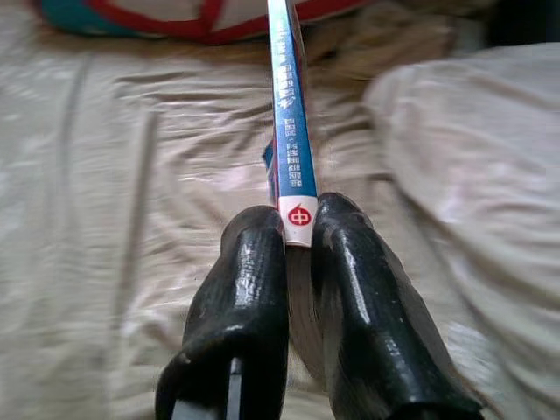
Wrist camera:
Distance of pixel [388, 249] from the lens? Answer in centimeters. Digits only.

7.0

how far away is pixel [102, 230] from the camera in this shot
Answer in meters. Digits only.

0.446

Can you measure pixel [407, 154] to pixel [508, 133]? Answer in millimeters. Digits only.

116

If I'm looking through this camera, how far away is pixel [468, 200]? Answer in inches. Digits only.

14.7

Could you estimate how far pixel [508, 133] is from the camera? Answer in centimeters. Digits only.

40.6

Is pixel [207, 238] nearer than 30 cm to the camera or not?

No.

